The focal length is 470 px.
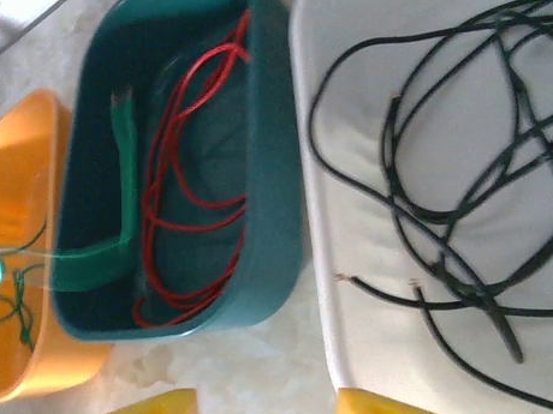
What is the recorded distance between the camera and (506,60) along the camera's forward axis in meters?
0.229

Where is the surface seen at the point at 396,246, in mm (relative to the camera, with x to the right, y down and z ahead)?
(59, 20, 236)

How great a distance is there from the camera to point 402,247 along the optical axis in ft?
0.770

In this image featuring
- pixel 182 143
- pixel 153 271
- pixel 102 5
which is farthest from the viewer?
pixel 102 5

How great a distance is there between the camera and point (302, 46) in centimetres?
23.3

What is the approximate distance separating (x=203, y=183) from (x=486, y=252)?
190mm

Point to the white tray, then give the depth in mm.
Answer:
[317,240], 188 mm

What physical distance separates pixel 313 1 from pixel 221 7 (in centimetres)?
11.8

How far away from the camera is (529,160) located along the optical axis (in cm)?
21.3

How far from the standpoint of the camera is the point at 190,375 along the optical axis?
11.44 inches

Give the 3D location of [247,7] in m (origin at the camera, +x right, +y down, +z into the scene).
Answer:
(-0.020, -0.136, 0.330)

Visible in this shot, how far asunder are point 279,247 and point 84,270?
0.145 metres

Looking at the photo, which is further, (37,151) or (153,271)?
(37,151)

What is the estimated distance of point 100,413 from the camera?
328 mm

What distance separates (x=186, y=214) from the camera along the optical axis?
33.0 centimetres

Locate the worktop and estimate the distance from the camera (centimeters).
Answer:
(241, 361), 27.2 centimeters

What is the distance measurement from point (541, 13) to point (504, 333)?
150 mm

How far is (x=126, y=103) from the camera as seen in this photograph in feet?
1.185

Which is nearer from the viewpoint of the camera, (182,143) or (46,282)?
(46,282)
